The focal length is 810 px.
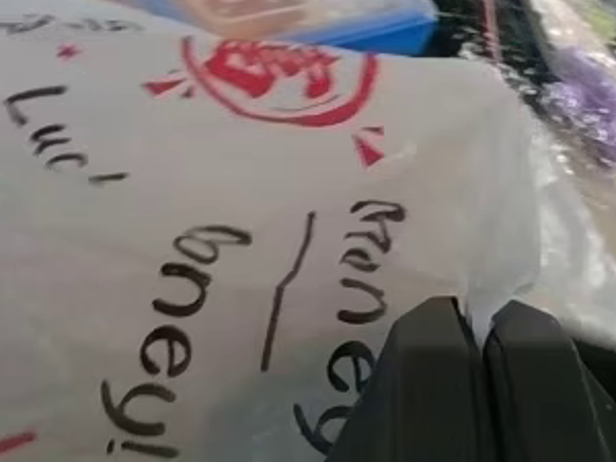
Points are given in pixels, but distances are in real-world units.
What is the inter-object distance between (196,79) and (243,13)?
198 mm

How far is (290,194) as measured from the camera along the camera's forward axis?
4.68 inches

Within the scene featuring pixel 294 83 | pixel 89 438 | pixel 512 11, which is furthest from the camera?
pixel 512 11

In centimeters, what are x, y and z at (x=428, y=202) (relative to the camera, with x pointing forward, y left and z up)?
(12.3, -1.8, 0.4)

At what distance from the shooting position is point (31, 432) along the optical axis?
0.321 ft

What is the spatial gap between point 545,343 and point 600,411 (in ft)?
0.04

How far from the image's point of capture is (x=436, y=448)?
6.6 cm

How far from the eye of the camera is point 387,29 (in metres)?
0.39

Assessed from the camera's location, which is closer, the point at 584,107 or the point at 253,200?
the point at 253,200

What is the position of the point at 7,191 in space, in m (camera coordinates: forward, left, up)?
(0.113, 0.040, 0.005)

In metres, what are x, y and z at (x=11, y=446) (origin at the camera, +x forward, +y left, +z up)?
(0.097, 0.035, -0.025)

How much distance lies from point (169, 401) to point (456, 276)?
1.71 inches

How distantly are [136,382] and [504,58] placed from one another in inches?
16.93

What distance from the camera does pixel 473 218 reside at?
4.80 inches

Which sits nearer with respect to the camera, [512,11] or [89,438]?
[89,438]

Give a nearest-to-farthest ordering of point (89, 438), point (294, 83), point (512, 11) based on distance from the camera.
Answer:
point (89, 438) < point (294, 83) < point (512, 11)

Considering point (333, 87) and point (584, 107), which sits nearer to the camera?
point (333, 87)

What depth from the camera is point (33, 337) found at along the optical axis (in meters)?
0.10

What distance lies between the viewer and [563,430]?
69 mm

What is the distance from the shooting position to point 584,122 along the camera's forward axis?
52.8 cm

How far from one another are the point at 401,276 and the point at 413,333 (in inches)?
1.22

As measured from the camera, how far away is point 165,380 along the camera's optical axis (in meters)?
0.10

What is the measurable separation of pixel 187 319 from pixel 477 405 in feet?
0.14
